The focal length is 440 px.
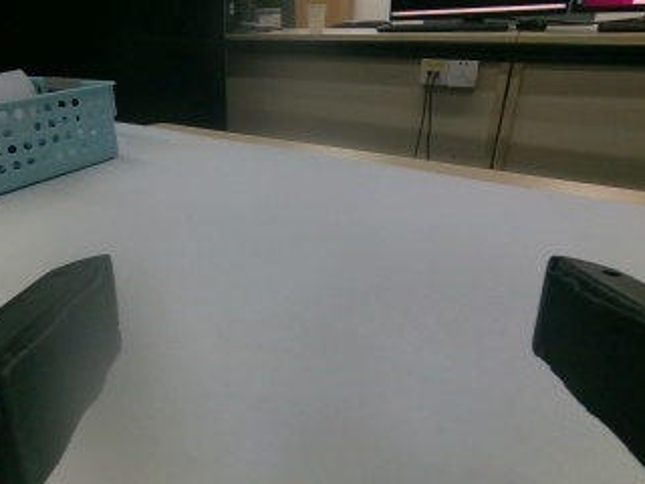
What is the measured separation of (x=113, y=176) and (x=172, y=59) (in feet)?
3.091

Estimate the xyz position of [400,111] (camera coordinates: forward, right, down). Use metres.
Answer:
(1.546, 0.265, -0.451)

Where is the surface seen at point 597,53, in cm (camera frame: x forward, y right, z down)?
(125.4, 74.7, -51.5)

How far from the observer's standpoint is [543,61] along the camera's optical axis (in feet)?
4.277

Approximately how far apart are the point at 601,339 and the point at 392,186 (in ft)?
1.126

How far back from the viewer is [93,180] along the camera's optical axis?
0.426 metres

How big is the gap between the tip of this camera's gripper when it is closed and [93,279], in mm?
55

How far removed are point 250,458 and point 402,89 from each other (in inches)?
59.02

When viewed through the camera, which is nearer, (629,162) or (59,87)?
(59,87)

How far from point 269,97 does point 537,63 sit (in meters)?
0.944

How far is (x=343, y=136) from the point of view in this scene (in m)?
1.682

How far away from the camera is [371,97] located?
5.144 feet

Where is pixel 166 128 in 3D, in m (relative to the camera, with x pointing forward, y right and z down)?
(0.675, -0.248, -0.181)

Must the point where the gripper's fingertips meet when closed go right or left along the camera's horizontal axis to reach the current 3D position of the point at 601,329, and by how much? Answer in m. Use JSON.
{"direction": "right", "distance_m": 0.048}

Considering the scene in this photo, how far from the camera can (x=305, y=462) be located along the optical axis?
16.4cm

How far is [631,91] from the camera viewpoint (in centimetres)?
126.2

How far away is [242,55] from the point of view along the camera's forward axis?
1726 mm

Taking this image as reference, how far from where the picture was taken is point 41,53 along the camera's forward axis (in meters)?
0.926

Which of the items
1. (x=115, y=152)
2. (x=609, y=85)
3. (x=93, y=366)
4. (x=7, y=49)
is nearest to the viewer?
(x=93, y=366)

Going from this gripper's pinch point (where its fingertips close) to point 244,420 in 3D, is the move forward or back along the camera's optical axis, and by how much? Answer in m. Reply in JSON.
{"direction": "forward", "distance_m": 0.066}

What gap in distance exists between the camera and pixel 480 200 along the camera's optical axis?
387 mm

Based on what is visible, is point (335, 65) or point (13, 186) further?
point (335, 65)

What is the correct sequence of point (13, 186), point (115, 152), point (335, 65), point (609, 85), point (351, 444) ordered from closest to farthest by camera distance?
point (351, 444)
point (13, 186)
point (115, 152)
point (609, 85)
point (335, 65)

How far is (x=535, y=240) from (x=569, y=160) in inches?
49.46

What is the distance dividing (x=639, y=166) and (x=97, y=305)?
5.202 feet

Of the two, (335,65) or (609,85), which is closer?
(609,85)

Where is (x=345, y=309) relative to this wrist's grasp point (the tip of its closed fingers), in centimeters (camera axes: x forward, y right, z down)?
(13.4, 1.3, 3.1)
